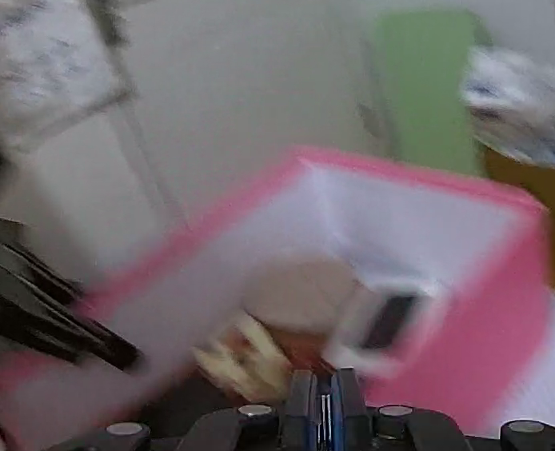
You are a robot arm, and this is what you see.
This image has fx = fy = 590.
which is deeper the pink box near (489, 305) or the router near (385, 317)
Answer: The router.
is the surface at (417, 133) nearer to camera compared to the surface at (250, 57)
Answer: No.
Could you check which is nearer to the camera, the surface at (389, 105) or the surface at (93, 234)?
Answer: The surface at (93, 234).
Distance of the surface at (179, 176) from the lens, in m?
Answer: Approx. 1.57 m.
Does the surface at (321, 223) sit beyond the 0.77 m mark from the camera?
Answer: No.
